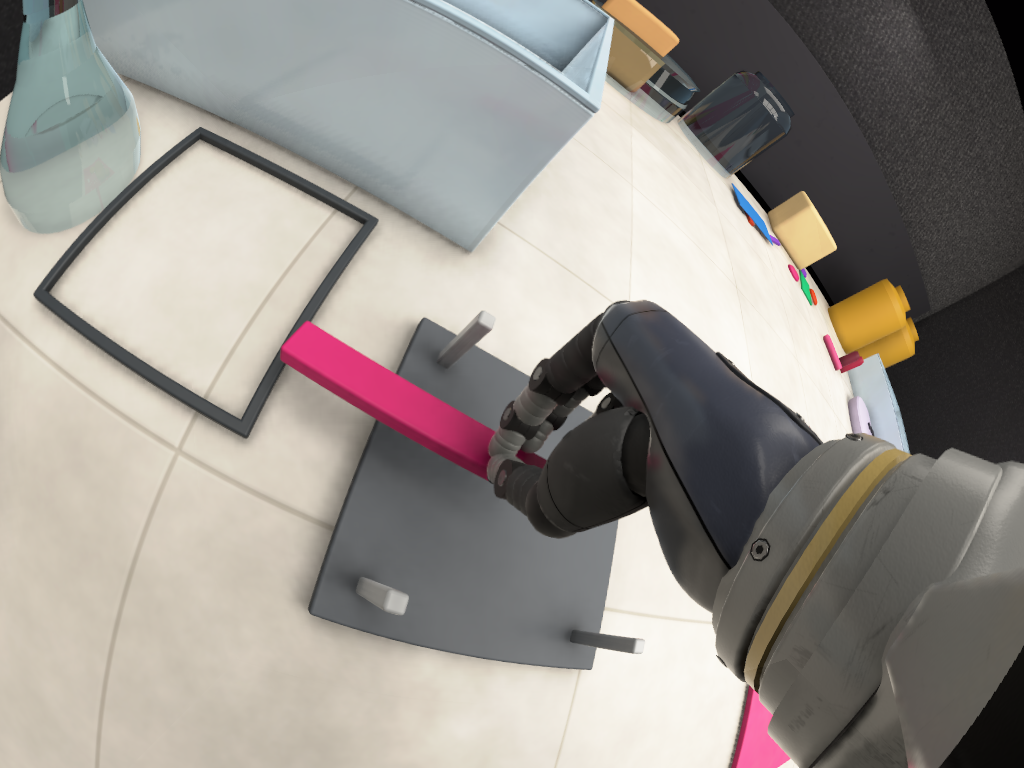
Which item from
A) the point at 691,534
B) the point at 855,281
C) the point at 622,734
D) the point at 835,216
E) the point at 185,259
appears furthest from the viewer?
the point at 855,281

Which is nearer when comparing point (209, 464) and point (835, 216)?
point (209, 464)

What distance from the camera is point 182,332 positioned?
0.613 ft

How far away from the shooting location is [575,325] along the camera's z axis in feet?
1.23

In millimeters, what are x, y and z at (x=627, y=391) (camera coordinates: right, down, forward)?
(32, 2, 108)

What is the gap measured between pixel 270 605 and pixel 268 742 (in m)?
0.09

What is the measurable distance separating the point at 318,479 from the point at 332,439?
0.03 meters

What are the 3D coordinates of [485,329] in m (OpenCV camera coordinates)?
(-0.015, -0.030, 0.221)

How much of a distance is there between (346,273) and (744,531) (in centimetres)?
27.7

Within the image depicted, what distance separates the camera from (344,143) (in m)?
0.26

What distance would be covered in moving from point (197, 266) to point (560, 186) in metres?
0.41

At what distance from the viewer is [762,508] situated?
0.202ft

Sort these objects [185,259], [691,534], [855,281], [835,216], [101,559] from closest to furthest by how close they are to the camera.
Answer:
1. [691,534]
2. [101,559]
3. [185,259]
4. [835,216]
5. [855,281]

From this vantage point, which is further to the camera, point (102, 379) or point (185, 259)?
point (185, 259)

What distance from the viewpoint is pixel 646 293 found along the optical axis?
1.555 feet

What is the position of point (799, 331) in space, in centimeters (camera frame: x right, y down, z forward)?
(79.5, -14.5, 92.5)

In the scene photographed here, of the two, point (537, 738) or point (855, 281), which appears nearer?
point (537, 738)

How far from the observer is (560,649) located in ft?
0.77

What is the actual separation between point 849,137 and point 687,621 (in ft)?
6.30

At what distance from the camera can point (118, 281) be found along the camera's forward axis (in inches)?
6.53

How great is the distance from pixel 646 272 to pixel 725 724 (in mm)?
575

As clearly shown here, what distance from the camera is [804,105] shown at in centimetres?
104.8

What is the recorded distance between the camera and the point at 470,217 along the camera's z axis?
300 mm
